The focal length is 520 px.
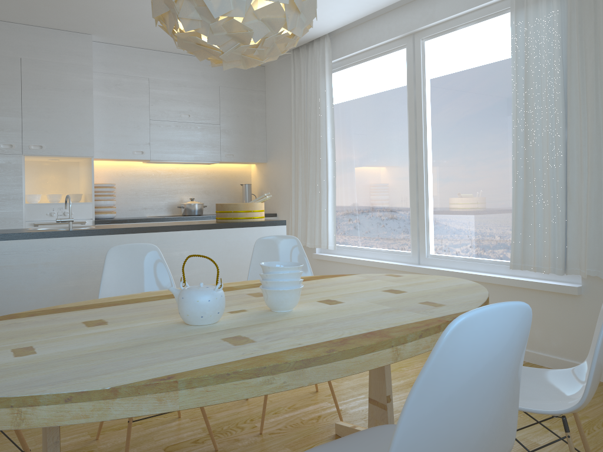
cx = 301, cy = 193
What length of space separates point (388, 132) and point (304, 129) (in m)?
1.08

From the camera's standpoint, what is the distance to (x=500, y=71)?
3.69 metres

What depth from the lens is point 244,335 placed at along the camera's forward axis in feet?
4.78

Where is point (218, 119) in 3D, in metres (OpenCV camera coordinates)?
(-0.94, -0.82, 5.85)

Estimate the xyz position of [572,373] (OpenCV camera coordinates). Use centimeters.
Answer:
(94, 63, 181)

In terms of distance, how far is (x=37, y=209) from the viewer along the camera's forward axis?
4.64m

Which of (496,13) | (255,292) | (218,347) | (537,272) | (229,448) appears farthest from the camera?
(496,13)

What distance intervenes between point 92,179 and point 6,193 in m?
0.72

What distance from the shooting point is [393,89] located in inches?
180

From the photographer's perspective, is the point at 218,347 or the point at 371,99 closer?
the point at 218,347

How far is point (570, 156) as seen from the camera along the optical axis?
310cm

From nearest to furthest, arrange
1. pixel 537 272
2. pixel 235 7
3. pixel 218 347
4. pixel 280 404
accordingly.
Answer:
pixel 218 347
pixel 235 7
pixel 280 404
pixel 537 272

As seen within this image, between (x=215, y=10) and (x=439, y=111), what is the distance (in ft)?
9.40

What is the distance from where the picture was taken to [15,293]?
2.93 metres

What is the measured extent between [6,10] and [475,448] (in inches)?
185

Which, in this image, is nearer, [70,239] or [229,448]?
[229,448]

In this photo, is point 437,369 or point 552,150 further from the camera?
point 552,150

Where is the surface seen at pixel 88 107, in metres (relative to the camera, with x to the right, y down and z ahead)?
(-2.00, -0.80, 4.88)

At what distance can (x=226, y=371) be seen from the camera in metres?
1.16

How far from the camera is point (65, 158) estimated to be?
4.88 m

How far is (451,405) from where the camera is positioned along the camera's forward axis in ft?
3.13

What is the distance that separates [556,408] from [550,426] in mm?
1122

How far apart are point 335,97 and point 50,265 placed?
10.4 ft
